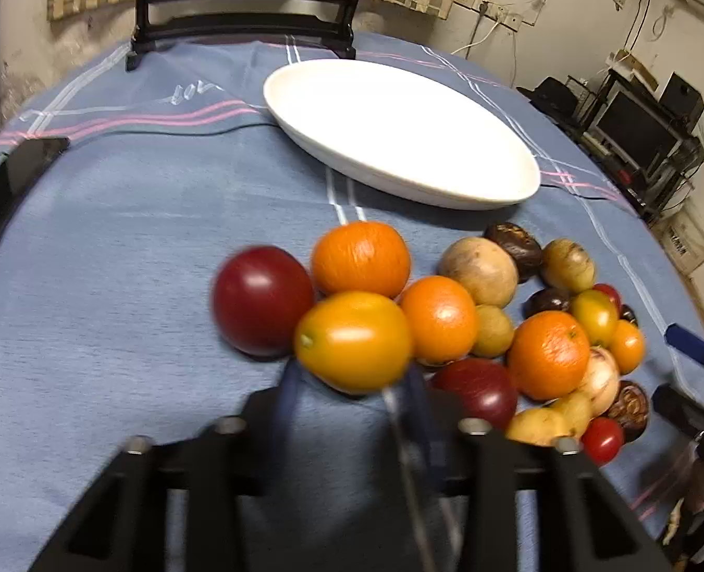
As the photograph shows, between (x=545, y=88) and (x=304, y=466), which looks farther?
(x=545, y=88)

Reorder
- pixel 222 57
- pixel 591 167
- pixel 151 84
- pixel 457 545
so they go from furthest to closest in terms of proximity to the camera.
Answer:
pixel 591 167
pixel 222 57
pixel 151 84
pixel 457 545

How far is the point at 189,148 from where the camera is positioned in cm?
19.7

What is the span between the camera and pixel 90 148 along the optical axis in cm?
17.7

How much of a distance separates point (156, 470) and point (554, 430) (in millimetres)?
135

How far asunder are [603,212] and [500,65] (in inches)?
46.76

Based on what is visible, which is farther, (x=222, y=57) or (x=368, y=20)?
(x=368, y=20)

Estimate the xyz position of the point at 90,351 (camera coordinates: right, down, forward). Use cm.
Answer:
(-11.5, 2.9, 10.4)

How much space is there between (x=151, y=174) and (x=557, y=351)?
10.09 inches

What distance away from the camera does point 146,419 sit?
0.319 feet

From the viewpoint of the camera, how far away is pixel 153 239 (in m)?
0.147

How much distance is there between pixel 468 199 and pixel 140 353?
19.2 cm

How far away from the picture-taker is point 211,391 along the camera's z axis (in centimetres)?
11.3

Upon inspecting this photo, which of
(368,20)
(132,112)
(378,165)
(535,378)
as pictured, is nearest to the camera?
(535,378)

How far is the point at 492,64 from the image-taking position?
3.428 feet

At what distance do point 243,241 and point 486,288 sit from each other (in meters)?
0.127

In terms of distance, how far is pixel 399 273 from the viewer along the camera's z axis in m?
0.131

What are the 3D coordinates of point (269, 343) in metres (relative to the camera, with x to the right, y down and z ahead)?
(-0.030, 0.021, 0.112)

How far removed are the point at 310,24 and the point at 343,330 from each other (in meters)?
0.541

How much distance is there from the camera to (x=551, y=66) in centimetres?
102.8

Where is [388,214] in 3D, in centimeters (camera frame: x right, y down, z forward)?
(2.3, -4.5, 19.8)

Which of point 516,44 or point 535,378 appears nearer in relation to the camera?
point 535,378

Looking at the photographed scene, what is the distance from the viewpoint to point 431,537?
9.2 centimetres
